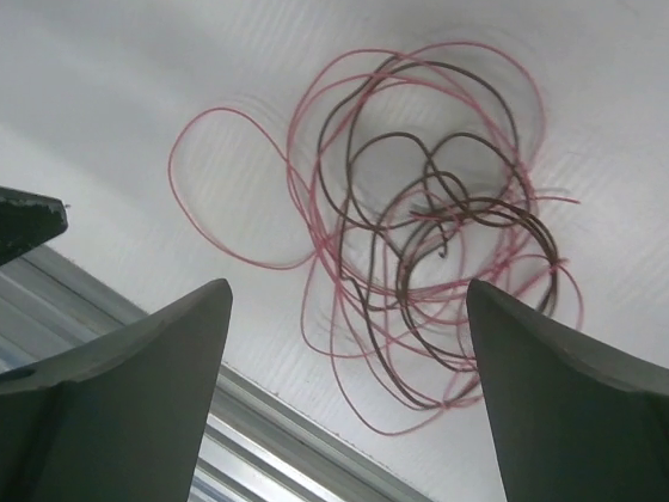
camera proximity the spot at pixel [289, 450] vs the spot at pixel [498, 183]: the spot at pixel [498, 183]
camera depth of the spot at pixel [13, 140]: 10.9 inches
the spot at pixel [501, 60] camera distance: 8.1 inches
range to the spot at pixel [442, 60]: 8.3 inches
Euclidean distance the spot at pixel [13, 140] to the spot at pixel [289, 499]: 11.1 inches
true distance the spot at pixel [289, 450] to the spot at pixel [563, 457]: 9.7 inches
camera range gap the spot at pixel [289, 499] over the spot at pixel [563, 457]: 9.0 inches
